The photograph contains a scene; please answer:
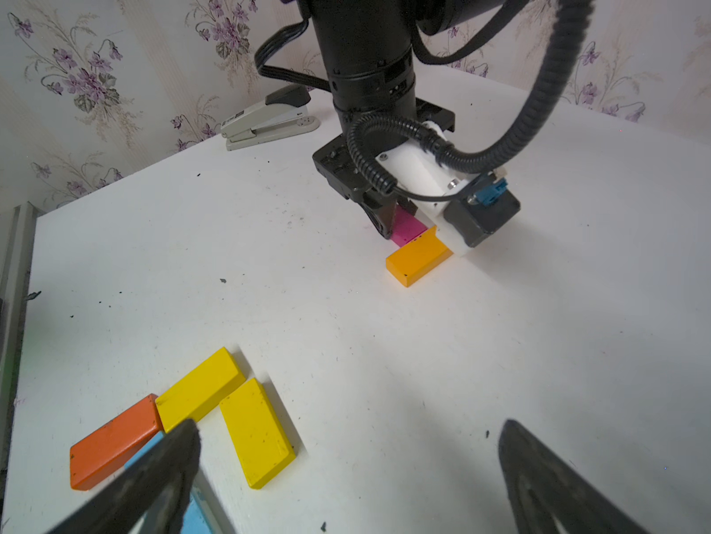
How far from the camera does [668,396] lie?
0.202 metres

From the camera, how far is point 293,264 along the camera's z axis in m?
0.307

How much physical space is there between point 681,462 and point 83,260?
56.0 centimetres

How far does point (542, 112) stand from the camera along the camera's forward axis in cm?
10.8

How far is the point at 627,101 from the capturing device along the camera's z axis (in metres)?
0.413

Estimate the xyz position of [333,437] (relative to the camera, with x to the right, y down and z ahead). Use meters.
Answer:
(-0.015, 0.110, 0.207)

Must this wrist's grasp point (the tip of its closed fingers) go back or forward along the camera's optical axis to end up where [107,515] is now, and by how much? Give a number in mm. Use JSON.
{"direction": "back", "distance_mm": 36}

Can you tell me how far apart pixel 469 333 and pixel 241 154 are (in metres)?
0.404

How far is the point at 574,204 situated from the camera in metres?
0.312

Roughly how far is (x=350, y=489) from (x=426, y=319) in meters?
0.126

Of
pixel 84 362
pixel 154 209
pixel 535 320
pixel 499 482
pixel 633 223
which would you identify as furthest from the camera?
pixel 154 209

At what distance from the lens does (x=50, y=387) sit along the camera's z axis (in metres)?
0.254

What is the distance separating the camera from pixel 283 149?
17.66 inches

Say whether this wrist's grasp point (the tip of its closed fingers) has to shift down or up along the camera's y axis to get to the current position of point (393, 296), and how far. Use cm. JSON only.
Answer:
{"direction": "up", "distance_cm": 2.6}

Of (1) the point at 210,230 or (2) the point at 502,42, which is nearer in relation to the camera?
(1) the point at 210,230

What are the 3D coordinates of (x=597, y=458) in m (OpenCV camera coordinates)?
(0.144, 0.106, 0.186)

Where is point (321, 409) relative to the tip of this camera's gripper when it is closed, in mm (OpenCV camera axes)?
(-22, 47, 124)

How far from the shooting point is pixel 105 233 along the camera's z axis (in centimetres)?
37.7

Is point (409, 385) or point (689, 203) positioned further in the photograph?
point (689, 203)

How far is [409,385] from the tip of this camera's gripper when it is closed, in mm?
138

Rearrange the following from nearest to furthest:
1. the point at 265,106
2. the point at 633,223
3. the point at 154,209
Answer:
1. the point at 633,223
2. the point at 154,209
3. the point at 265,106

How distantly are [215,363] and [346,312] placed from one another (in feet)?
0.375

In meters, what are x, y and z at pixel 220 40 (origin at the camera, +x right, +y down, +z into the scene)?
(-0.235, -0.365, 0.504)

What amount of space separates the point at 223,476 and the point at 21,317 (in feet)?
1.006

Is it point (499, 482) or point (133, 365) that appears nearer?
point (499, 482)

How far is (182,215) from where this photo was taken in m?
0.381

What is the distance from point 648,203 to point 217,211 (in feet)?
1.530
